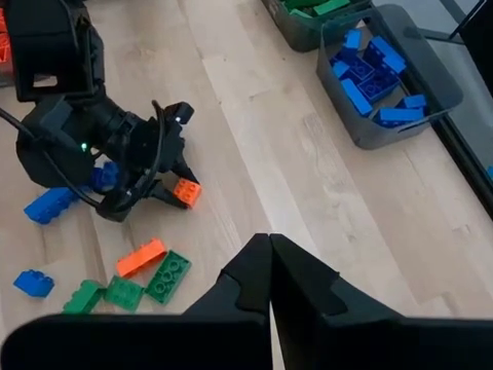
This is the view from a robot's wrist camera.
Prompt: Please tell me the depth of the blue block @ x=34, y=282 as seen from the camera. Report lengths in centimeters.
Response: Approximately 41.8 centimeters.

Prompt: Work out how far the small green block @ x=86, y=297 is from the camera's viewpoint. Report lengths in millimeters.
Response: The small green block @ x=86, y=297 sits about 411 millimeters away.

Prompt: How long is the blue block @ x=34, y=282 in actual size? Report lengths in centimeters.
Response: Around 4.3 centimeters, longest side.

